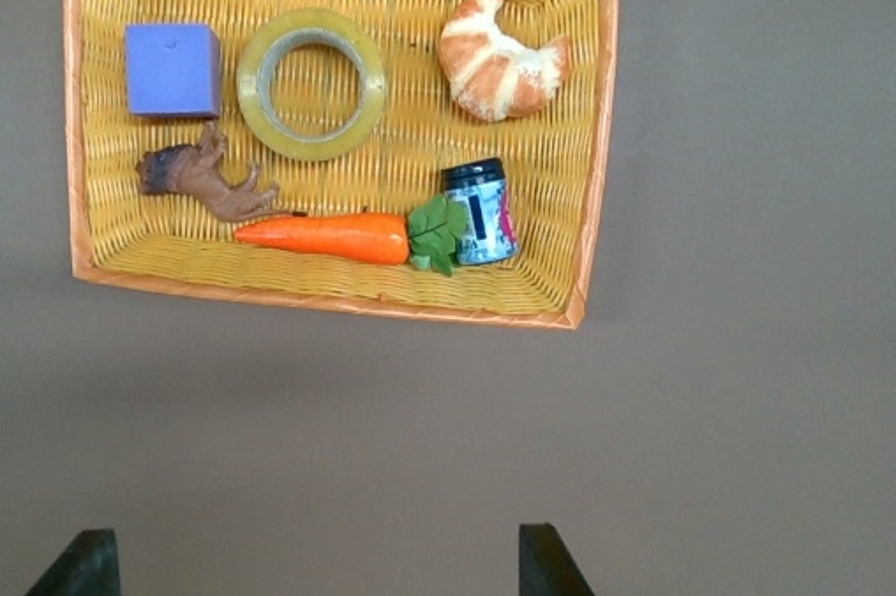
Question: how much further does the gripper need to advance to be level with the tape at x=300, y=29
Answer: 36.6 cm

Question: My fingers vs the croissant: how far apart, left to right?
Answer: Right by 11.4 cm

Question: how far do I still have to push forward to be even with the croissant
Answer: 36.3 cm

